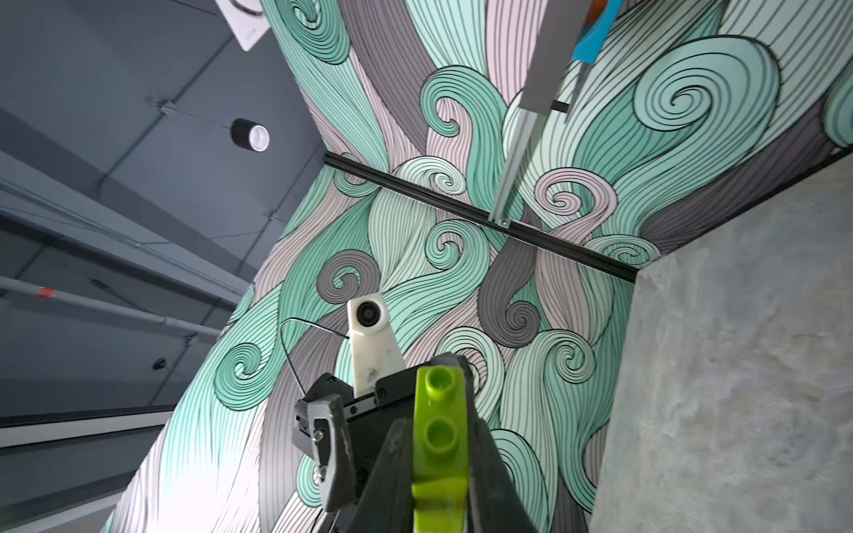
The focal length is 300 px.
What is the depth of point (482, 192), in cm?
78.0
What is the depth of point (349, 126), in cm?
79.0
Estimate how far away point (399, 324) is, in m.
0.783
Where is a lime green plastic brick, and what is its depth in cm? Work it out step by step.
Location: (440, 443)
Endpoints: (413, 449), (467, 450)
Span in pixels = sqrt((467 - 413)^2 + (450 - 449)^2) = 54 px
Real span: about 1.4 cm
Distance = focal length * real span / span in pixels = 300 * 1.4 / 54 = 7.8 cm
